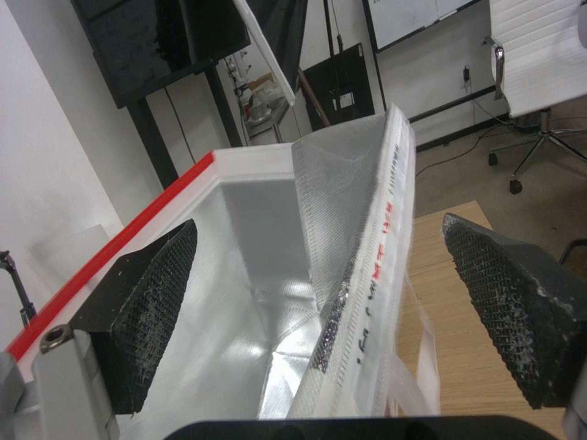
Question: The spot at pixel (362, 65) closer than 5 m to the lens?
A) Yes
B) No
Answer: A

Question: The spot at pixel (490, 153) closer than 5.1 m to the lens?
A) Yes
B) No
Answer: A

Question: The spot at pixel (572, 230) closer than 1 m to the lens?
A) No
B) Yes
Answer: A

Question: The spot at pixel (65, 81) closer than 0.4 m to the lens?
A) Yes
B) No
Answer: B

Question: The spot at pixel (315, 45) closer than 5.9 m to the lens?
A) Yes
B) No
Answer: A

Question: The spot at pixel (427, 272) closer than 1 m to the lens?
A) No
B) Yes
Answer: B

